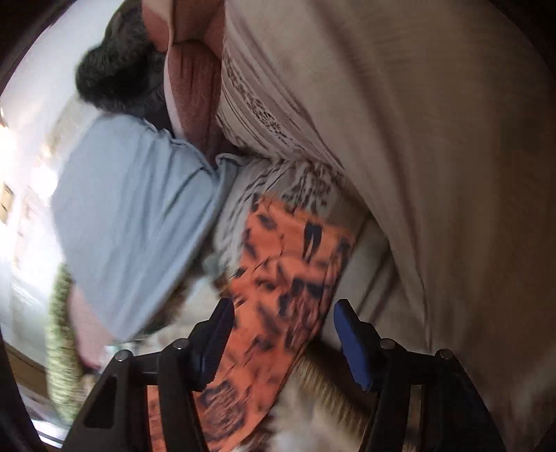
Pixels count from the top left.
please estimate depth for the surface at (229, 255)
About 11 inches
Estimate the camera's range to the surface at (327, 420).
About 5 inches
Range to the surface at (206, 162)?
About 12 inches
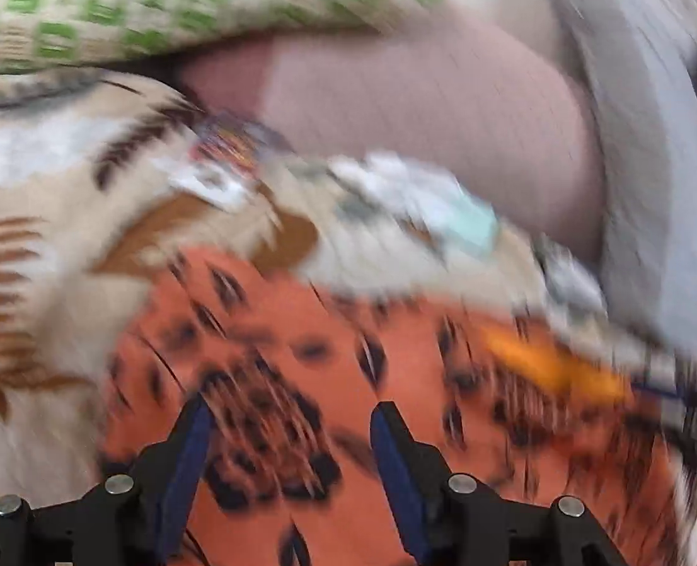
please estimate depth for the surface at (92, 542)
About 2 inches
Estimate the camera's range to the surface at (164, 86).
About 12 inches
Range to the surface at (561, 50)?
About 20 inches
